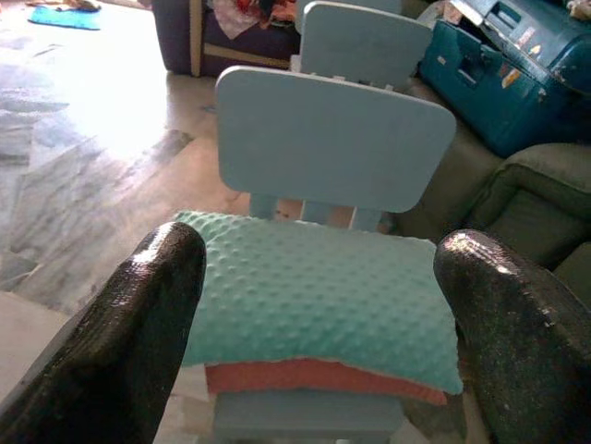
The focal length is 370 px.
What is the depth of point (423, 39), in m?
1.05
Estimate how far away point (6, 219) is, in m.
1.03
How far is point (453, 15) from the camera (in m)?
1.18
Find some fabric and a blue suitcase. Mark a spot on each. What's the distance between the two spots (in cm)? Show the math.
Fabric: pixel (294, 289), depth ~ 47.6 cm
Blue suitcase: pixel (510, 96), depth ~ 87.1 cm
Offset across the image ~ 63.1 cm
Depth offset = 87.1 - 47.6 = 39.5 cm
Total distance = sqrt(offset across the image**2 + depth offset**2) = sqrt(63.1**2 + 39.5**2) = 74.4 cm
